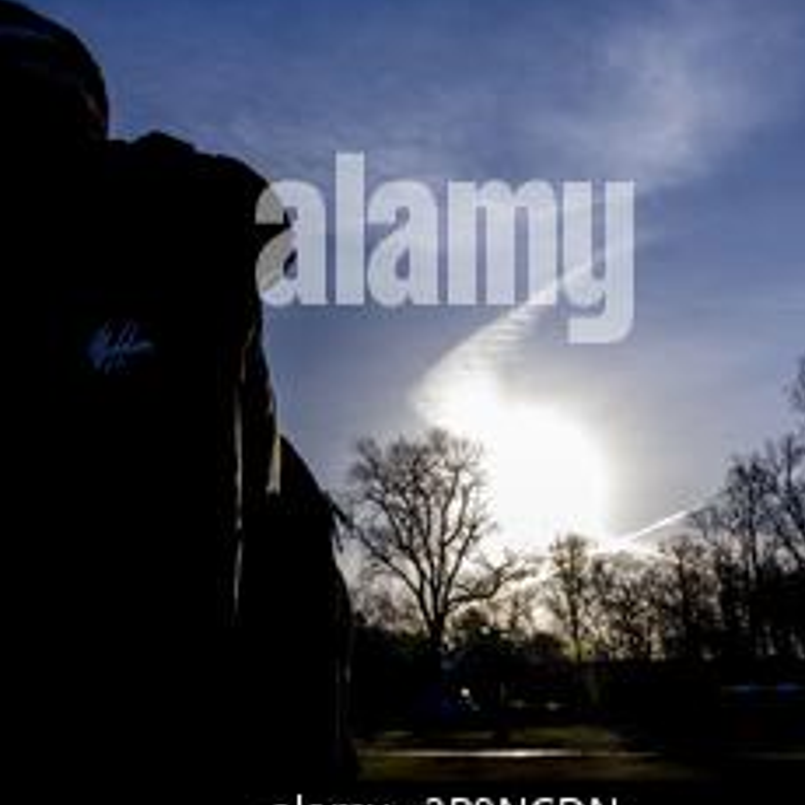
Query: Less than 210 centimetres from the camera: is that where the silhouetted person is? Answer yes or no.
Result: Yes.
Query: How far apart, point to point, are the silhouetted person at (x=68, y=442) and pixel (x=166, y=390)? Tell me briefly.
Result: 9.4 centimetres
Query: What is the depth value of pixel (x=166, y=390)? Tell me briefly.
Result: Maybe 89.8 centimetres.
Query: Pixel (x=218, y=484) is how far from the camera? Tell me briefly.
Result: About 88.8 centimetres.
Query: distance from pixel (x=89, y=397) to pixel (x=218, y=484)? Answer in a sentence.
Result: It's about 14.0 centimetres.
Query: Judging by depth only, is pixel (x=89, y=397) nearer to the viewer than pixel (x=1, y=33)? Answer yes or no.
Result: Yes.
